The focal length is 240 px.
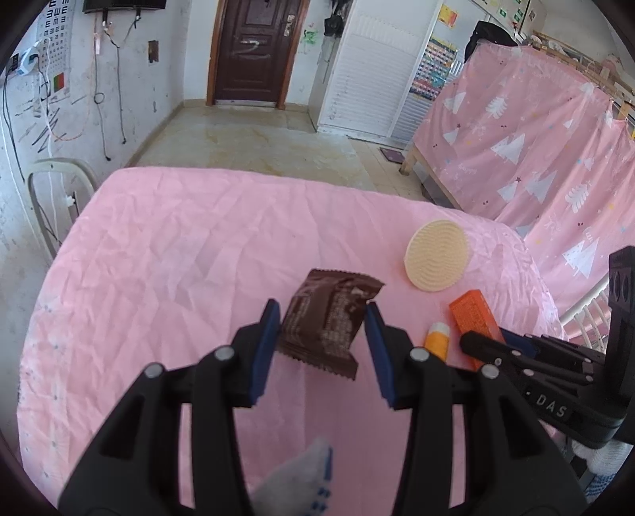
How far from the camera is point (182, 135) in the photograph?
64.93 inches

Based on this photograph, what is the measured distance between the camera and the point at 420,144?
1.703m

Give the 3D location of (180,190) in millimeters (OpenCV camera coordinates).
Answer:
(-126, -54, 190)

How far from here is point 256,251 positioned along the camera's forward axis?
0.171m

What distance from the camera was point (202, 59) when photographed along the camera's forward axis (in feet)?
5.649

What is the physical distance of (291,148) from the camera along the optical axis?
182.4cm

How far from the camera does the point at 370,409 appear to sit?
11.9 cm

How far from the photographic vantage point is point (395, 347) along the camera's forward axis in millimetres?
82

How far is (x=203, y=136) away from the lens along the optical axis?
5.559 ft

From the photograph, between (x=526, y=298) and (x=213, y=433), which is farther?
(x=526, y=298)

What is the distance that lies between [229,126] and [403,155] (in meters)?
1.697

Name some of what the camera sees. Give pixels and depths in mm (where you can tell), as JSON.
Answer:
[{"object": "brown snack wrapper", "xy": [328, 318], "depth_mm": 111}, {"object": "white chair", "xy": [56, 187]}, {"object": "pink table", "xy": [167, 254], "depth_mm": 148}]

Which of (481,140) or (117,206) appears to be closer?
(117,206)

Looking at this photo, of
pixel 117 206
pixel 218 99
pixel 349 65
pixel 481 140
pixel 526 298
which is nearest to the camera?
pixel 117 206

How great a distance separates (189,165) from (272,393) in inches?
66.88

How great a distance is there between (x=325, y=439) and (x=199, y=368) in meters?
0.084

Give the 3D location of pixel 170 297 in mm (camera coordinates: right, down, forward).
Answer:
(-95, 30, 131)

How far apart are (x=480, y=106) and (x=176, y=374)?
187.5 centimetres
